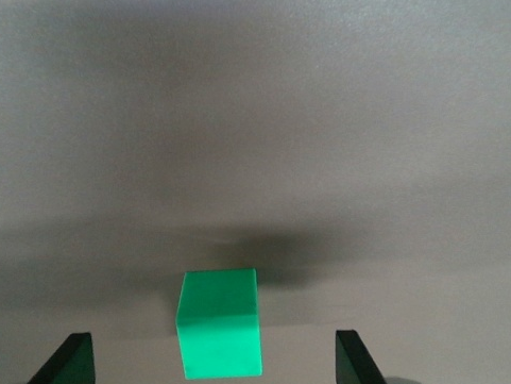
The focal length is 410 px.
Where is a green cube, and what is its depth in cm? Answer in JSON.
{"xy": [217, 315], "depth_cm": 18.0}
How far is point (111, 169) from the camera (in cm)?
18.5
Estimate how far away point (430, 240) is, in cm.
20.0
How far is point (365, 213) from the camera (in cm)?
19.3
